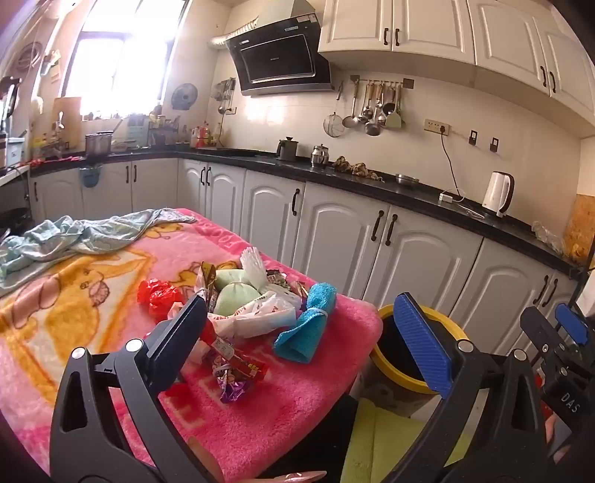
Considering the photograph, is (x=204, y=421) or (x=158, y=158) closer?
(x=204, y=421)

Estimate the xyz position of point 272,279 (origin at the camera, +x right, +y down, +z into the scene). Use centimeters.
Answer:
(-4.9, 8.6, 45.1)

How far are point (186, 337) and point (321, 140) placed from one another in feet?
5.27

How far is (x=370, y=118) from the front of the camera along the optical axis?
49.91 inches

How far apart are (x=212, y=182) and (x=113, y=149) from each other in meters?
1.03

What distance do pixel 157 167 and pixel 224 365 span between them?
1752 millimetres

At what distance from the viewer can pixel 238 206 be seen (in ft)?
4.29

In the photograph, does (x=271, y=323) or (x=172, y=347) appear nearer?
(x=172, y=347)

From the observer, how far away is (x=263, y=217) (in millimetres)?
1213

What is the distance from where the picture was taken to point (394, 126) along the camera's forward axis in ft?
3.72

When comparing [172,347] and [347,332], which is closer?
[172,347]

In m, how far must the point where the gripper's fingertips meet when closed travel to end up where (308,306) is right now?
0.22

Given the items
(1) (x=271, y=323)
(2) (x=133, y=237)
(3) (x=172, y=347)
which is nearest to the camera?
(3) (x=172, y=347)

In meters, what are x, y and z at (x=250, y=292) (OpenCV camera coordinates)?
(-0.078, 0.094, 0.366)

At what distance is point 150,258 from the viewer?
0.45m

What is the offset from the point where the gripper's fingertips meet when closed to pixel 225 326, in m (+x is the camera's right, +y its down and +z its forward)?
(-0.092, 0.082, 0.139)

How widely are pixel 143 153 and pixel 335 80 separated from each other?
4.904 feet

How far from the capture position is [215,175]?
1384 mm

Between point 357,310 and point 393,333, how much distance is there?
0.660 ft

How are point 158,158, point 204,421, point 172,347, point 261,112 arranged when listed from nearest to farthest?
point 172,347 < point 204,421 < point 158,158 < point 261,112

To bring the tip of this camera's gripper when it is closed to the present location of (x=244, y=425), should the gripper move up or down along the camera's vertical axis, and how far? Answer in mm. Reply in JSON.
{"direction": "down", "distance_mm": 169}

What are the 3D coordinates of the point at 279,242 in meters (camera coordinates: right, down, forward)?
(-0.093, 0.033, 1.185)

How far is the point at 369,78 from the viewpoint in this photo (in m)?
1.19

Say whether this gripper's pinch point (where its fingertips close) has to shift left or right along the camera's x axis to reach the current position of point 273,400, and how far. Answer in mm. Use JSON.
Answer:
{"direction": "left", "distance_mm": 28}

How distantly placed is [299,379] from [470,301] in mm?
806

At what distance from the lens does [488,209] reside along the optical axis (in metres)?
0.86

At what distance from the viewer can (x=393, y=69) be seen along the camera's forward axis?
41.17 inches
